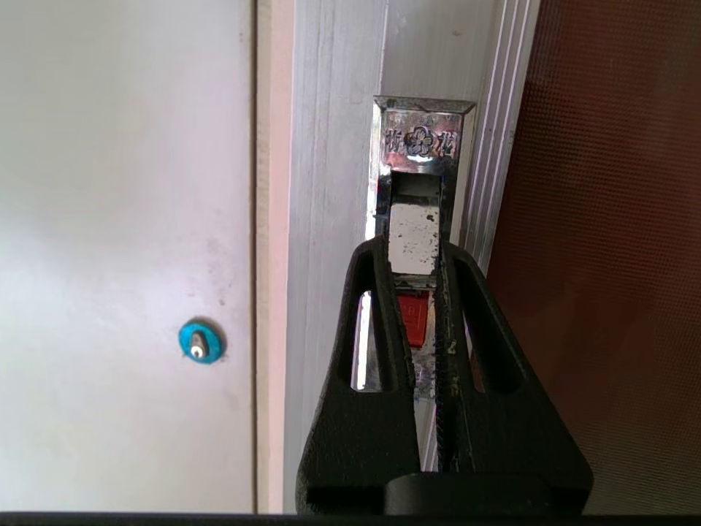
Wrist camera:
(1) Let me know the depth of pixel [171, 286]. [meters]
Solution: Around 0.521 m
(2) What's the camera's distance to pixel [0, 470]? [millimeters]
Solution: Around 691 mm
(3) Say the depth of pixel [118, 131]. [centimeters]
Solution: Around 48.0 cm
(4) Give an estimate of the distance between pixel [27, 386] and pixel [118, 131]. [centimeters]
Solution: Around 38.0 cm
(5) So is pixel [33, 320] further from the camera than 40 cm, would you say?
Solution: Yes
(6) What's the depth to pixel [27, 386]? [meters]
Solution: Around 0.632 m
